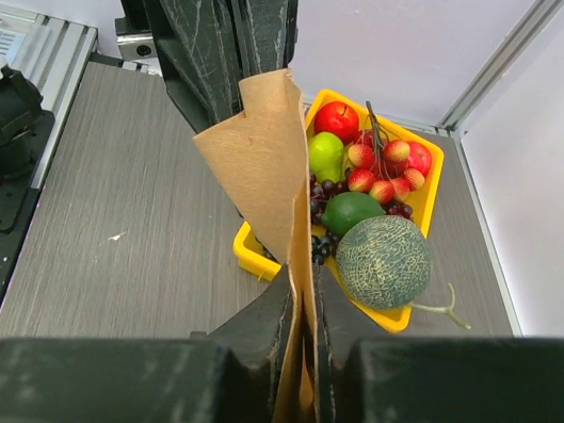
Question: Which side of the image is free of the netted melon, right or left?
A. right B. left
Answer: B.

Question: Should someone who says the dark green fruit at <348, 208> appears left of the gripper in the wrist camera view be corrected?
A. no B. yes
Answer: B.

